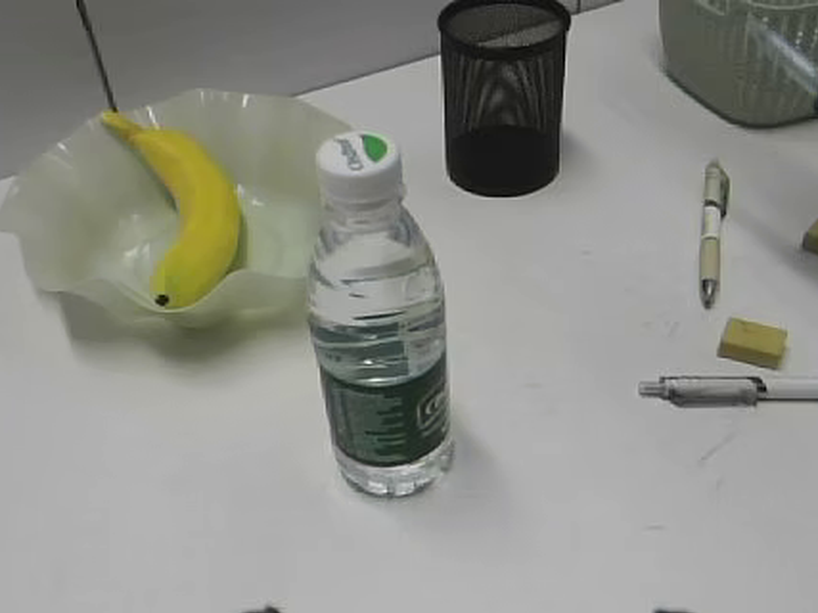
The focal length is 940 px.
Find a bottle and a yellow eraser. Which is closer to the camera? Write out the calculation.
Bottle: at (374, 278), depth ~ 36.7 cm
Yellow eraser: at (753, 343), depth ~ 49.8 cm
Depths: 36.7 < 49.8
Closer to the camera: bottle
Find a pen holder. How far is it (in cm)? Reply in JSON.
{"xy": [715, 58], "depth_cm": 65.2}
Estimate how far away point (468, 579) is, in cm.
42.0
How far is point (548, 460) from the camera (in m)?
0.46
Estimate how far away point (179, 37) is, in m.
0.66
